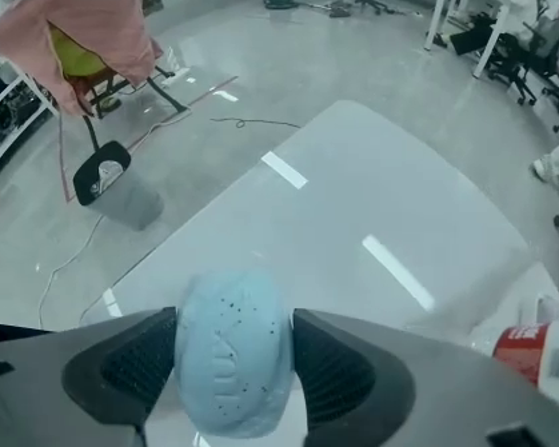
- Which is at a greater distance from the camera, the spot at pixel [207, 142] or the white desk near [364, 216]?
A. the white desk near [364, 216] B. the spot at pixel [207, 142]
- B.
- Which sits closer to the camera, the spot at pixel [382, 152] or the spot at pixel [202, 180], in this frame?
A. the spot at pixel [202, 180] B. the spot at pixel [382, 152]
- B.
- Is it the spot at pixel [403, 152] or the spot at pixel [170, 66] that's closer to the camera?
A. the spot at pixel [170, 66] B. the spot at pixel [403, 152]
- B.
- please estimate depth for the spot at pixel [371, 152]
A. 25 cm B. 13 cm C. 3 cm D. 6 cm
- A.
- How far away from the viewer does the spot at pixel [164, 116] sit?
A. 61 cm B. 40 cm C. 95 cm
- C.
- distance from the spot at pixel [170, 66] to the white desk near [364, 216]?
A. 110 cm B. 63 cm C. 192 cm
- C.
